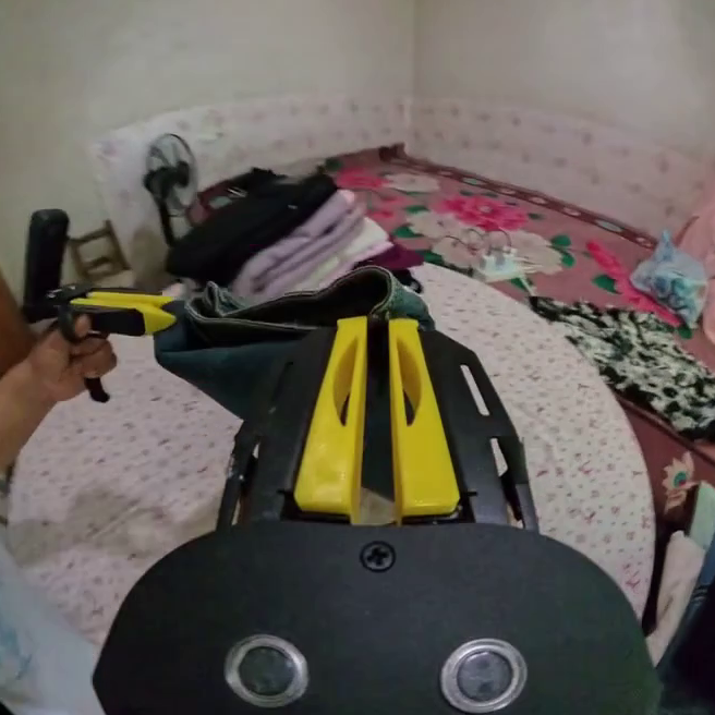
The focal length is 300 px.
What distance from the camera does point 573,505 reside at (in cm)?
26.9

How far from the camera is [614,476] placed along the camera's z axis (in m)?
0.260

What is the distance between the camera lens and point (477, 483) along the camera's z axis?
2.57 inches

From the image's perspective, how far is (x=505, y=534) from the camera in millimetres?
50

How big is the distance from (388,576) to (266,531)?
2.4 centimetres

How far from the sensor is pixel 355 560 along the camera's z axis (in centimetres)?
4.9

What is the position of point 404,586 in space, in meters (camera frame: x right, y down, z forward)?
(0.008, 0.040, 0.045)

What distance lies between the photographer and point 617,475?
0.258 meters

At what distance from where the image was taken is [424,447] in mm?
73

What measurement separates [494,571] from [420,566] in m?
0.014

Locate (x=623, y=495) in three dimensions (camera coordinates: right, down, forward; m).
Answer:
(0.289, 0.164, 0.240)

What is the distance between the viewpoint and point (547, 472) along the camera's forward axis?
0.309 meters

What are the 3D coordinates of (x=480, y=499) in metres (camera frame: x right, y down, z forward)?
(0.027, 0.033, 0.062)

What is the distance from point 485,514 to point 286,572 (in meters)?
0.042

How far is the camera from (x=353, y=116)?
7.086ft
